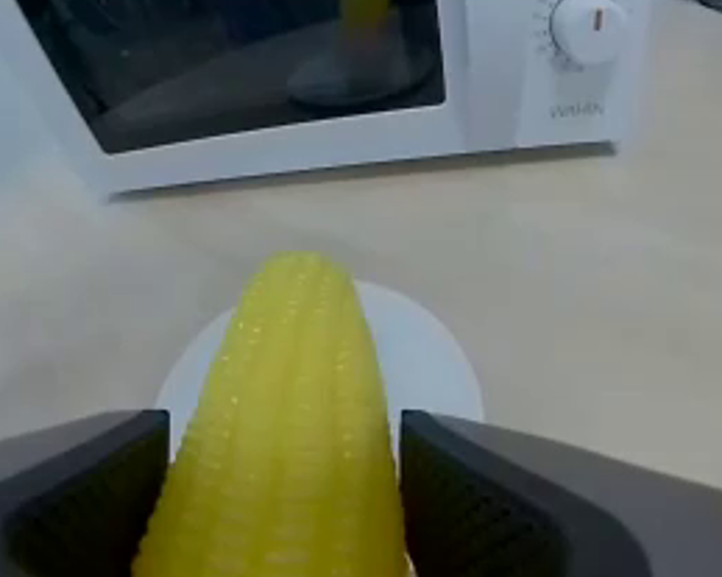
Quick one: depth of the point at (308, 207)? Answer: 29.2 cm
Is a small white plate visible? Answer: yes
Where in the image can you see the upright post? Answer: I don't see any upright post in this image.
